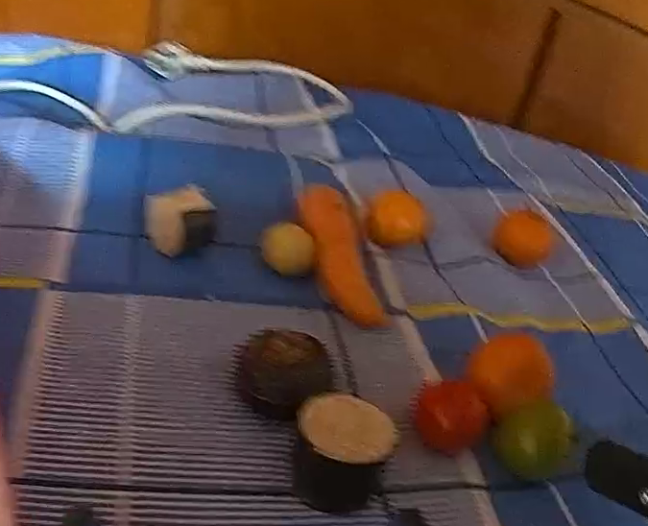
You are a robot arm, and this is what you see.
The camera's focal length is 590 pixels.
Tell me whether pixel (9, 277) is closer to the camera than pixel (63, 410). (yes/no) no
If you measured straight from pixel (188, 394) to pixel (358, 501) with a ruler, what would you get? Tell me briefly. ~0.078 meters
Need depth of pixel (555, 145) from the camera. Tell me briefly. 0.619 meters or so.
Q: distance between pixel (555, 145) and pixel (154, 354)? Tell me briefly. approx 0.536 meters
Work out how far pixel (188, 394) is from the camera's viewpoint. Tell me briefly. 0.220 meters or so.
